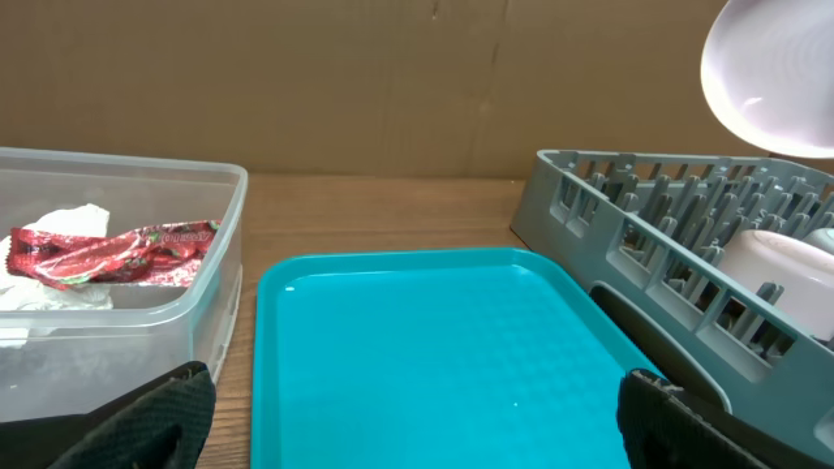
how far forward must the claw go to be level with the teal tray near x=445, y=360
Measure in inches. 7.3in in the pointing direction.
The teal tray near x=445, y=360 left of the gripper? No.
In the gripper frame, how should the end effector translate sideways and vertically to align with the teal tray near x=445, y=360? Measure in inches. Shift 0.9in right and 6.4in down.
